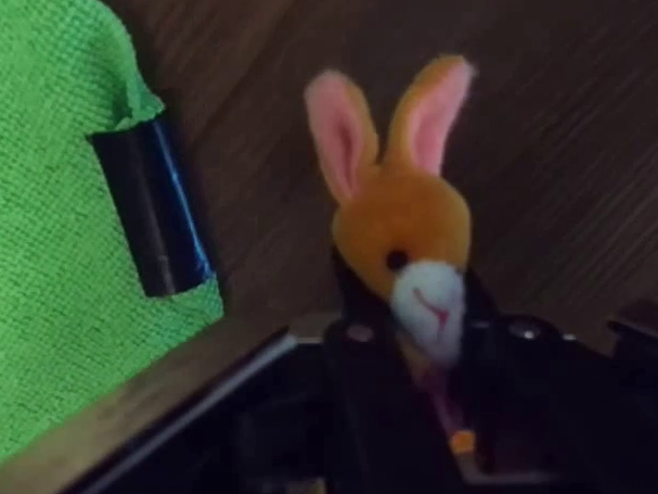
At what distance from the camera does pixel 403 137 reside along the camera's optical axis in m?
0.158

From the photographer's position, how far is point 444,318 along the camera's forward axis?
0.144m

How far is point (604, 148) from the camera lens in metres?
0.225

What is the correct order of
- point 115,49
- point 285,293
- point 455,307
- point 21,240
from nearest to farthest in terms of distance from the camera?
point 455,307 < point 115,49 < point 21,240 < point 285,293

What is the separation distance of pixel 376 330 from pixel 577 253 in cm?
13.2

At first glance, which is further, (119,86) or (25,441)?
(25,441)

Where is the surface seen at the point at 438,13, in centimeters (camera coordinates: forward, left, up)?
(19.7, -2.7, 5.8)

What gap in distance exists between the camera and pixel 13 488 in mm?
91

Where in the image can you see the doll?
[401,219]

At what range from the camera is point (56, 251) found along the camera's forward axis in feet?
0.675

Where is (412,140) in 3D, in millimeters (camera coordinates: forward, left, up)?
(158, -16, 21)

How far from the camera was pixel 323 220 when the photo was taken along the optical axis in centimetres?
22.0

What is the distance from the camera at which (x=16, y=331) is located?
215 mm

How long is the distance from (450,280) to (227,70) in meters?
0.082

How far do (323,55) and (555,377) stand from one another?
10.9cm

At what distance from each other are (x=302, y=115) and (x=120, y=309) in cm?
7.4

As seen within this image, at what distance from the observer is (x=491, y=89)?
210 millimetres

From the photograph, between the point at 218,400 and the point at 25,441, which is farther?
the point at 25,441
